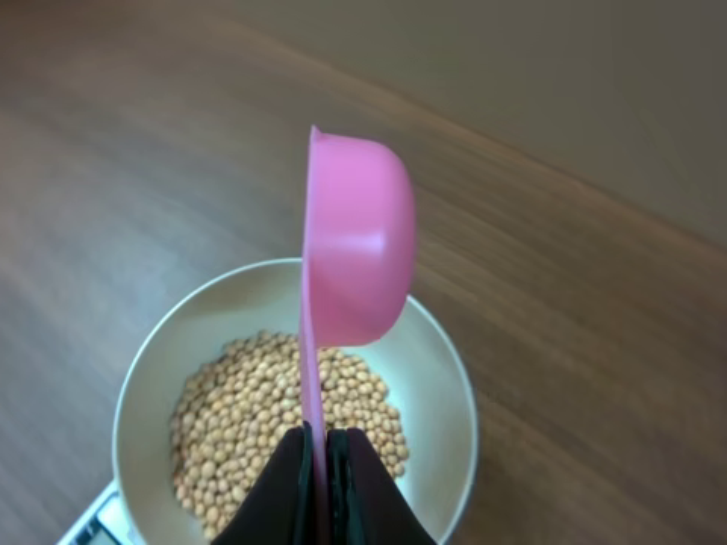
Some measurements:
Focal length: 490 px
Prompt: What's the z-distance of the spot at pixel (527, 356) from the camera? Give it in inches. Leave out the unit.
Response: 14.1

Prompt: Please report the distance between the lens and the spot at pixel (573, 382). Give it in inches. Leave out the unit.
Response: 13.8

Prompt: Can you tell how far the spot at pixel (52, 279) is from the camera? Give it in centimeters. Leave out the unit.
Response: 36.9

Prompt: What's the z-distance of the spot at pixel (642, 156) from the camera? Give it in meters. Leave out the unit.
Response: 0.408

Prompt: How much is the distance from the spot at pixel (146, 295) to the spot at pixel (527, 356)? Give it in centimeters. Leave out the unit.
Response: 28.8

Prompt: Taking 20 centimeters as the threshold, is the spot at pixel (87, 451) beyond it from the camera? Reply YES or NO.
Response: YES.

